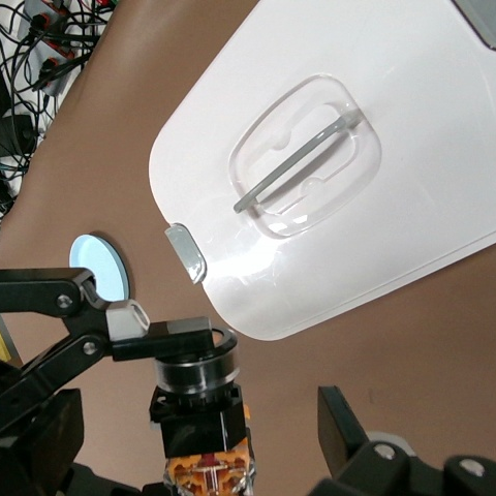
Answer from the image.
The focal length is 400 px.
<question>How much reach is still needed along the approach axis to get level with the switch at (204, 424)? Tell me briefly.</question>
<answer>Something like 3.1 cm.</answer>
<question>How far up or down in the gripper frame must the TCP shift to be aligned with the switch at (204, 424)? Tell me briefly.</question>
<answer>Just 3.1 cm down.</answer>
